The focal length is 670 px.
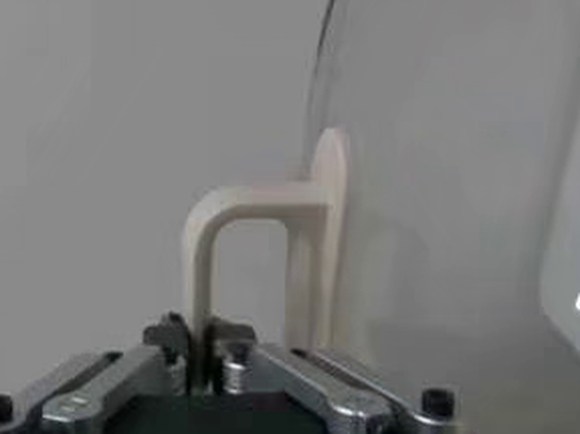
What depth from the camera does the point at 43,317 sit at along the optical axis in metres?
0.61

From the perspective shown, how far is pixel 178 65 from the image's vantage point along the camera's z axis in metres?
0.54

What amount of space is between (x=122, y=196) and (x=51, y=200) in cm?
6.4

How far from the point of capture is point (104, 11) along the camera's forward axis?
51.1cm

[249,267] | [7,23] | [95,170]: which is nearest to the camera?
[7,23]

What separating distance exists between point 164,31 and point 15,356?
0.35 metres

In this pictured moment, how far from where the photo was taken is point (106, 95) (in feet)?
1.76

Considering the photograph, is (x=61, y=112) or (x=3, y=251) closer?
(x=61, y=112)

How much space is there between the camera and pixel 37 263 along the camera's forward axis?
0.59m

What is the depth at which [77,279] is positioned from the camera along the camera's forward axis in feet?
1.97

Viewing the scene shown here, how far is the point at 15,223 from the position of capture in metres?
0.57

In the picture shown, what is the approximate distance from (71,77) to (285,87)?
0.584ft

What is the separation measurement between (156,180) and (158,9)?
146 mm

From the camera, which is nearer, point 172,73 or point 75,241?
point 172,73

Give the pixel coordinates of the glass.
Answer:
(520, 184)

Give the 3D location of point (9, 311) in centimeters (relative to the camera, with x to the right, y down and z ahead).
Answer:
(-26.8, 9.2, 60.6)

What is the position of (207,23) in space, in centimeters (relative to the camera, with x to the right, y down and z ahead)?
(-6.7, -15.5, 52.6)

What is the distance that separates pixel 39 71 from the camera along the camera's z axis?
523 mm
